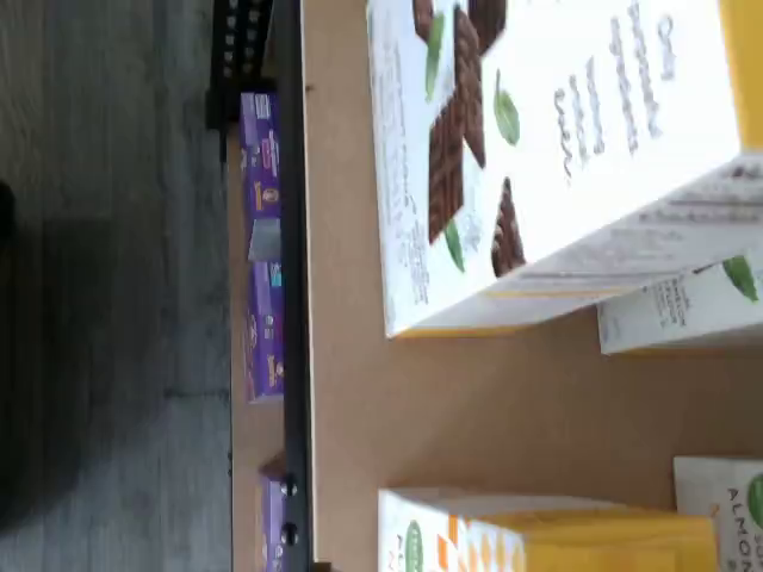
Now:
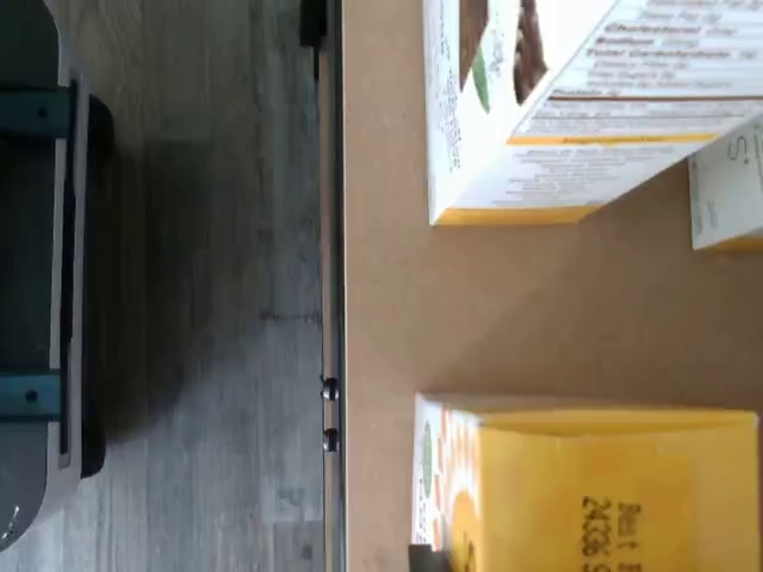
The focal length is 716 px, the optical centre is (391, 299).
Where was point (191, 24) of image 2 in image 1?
[94, 104]
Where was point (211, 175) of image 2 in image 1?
[114, 253]
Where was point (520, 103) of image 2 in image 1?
[497, 276]
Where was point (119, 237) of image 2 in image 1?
[14, 317]
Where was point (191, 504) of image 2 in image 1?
out of view
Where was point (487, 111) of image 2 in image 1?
[461, 271]
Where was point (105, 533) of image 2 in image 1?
out of view
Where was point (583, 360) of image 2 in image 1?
[519, 452]
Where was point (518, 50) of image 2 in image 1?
[496, 239]
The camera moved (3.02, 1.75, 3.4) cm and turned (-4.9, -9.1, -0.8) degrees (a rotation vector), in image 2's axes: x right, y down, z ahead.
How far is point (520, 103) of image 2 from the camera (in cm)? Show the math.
Same point in image 1: (497, 276)
Lens distortion: small
Without the rotation = (497, 276) rotated by (4.9, 9.1, 0.8) degrees = (619, 215)
Parallax in y = 215 - 103 = 112 px
Pixels from centre = 215 - 299 = -84 px
Depth = (focal length * move down - pixels from centre * move ahead) / parallax = (716 * 1.75 - (-84) * 3.4) / 112 = (1253 - (-285.6)) / 112 = 1538.6 / 112 = 13.7 cm
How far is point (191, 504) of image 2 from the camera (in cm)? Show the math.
Same point in image 1: out of view, so can't triangulate
Depth by eye ≈ 93.3 cm
